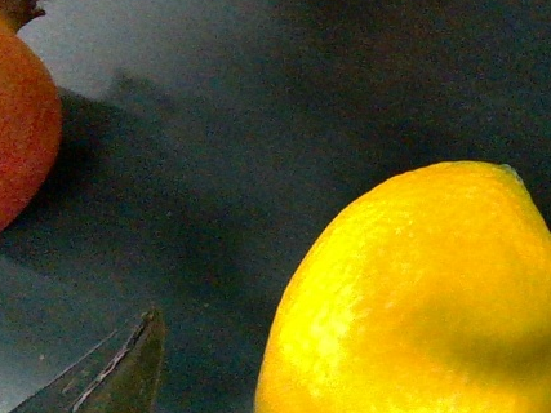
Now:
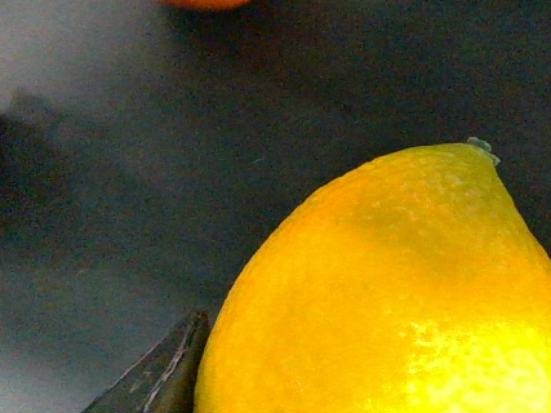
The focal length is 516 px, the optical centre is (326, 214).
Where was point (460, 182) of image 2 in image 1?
moved
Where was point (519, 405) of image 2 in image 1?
moved
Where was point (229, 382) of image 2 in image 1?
moved
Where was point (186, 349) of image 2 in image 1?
on the gripper
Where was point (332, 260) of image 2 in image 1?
moved
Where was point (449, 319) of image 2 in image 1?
moved
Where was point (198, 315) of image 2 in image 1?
on the gripper
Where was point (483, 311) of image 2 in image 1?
moved
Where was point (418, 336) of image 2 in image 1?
moved
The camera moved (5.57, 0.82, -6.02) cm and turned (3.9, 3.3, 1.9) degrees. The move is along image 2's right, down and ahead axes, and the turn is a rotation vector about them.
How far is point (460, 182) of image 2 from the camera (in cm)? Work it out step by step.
In image 1: it moved, so can't triangulate
Depth by eye ≈ 8.5 cm
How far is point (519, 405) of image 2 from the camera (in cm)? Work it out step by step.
In image 1: it moved, so can't triangulate
Depth by eye ≈ 7.0 cm
